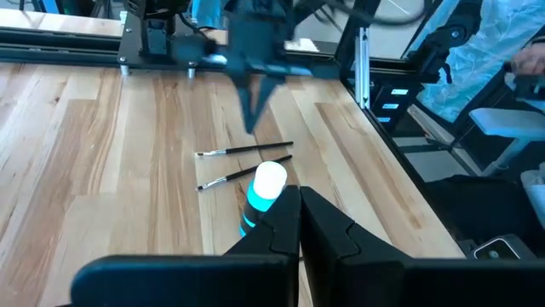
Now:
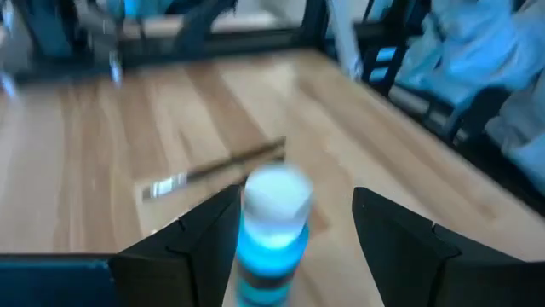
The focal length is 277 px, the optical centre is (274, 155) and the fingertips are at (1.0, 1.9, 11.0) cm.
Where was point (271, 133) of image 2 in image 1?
[285, 138]
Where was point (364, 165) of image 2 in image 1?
[343, 176]
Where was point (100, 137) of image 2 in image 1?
[177, 119]
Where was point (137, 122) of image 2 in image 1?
[200, 112]
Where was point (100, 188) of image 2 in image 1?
[175, 152]
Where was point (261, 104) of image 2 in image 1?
[285, 115]
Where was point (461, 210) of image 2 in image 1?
[398, 217]
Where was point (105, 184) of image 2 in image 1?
[178, 150]
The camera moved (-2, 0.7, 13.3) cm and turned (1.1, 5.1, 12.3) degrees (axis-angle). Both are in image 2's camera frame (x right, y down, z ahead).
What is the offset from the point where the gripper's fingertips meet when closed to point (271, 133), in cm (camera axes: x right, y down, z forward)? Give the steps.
Match in image 1: (285, 138)
Lens distortion: small, but the point shifts too little to triangulate reliably
Depth by eye ≈ 29.6 cm
Right of the camera = (x − centre x) × depth / focal length = (271 − 274) × 29.6 / 277 = -0.3 cm
Down from the camera = (y − centre y) × depth / focal length = (133 − 155) × 29.6 / 277 = -2.4 cm
Offset = (right, down, depth) − fingertips = (-0.3, -2.4, 29.6) − (1.0, 1.9, 11.0) = (-1.3, -4.3, 18.6) cm
Between the fingers? no
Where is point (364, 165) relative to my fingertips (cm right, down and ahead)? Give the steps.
Match in image 1: (343, 176)
Lens distortion: small
Without the rotation = (343, 176) rotated by (-1.1, -5.1, -12.3) degrees = (321, 169)
Disparity in x = 321 − 364 = -43 px
Pixels from centre = 321 − 274 = 47 px
Depth = (focal length × move right − pixels from centre × move ahead) / disparity = (277 × (-2) − 47 × 13.3) / (-43) = (-554 − 625.1) / (-43) = -1179.1 / (-43) = 27.4 cm
Right of the camera = (x − centre x) × depth / focal length = (364 − 274) × 27.4 / 277 = 8.9 cm
Down from the camera = (y − centre y) × depth / focal length = (165 − 155) × 27.4 / 277 = 1.0 cm
Offset = (right, down, depth) − fingertips = (8.9, 1.0, 27.4) − (1.0, 1.9, 11.0) = (7.9, -0.9, 16.4) cm
Between the fingers? no
